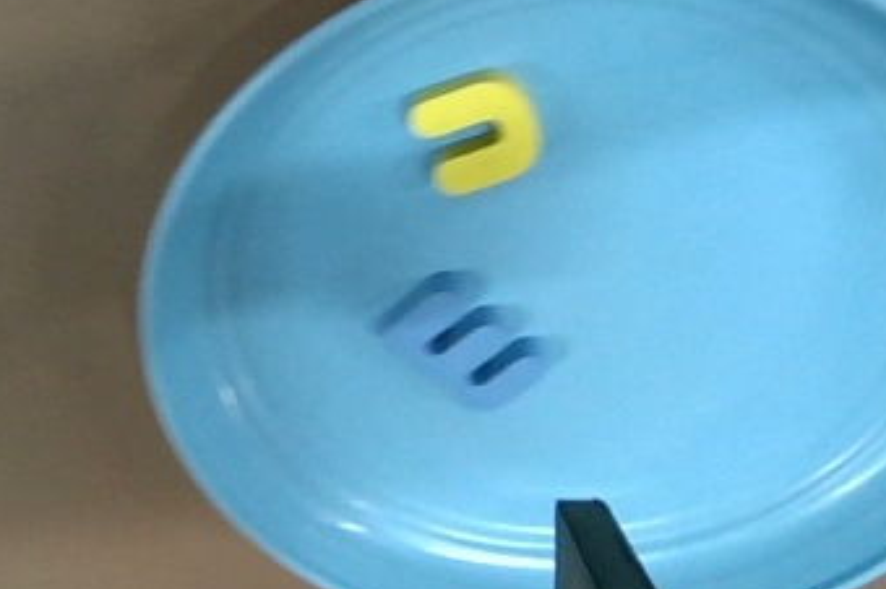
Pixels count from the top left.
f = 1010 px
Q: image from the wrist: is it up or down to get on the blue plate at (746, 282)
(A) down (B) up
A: (B)
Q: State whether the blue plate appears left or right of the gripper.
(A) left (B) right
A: (B)
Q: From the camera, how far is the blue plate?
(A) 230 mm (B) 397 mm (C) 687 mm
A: (A)
